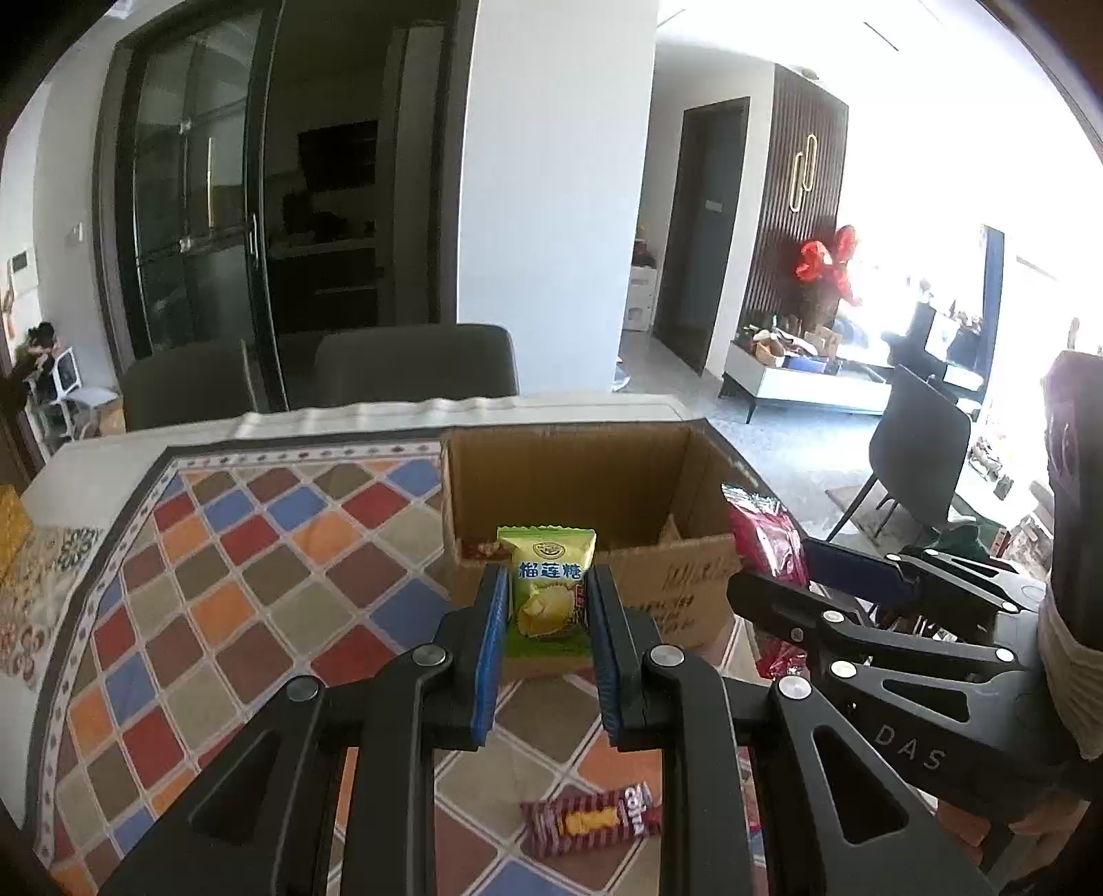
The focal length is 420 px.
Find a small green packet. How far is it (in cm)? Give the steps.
Location: (549, 564)
Edge pixels: (546, 526), (546, 655)
Span in pixels = 655 - 526 = 129 px
Real span ~ 3.9 cm
Depth = focal length * real span / span in pixels = 420 * 3.9 / 129 = 12.7 cm
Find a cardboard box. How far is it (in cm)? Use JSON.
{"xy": [622, 480], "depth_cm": 39.2}
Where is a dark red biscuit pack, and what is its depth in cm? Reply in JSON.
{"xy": [576, 822], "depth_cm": 21.4}
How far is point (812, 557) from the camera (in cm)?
15.3
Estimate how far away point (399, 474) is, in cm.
52.7
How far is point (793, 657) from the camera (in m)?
0.13
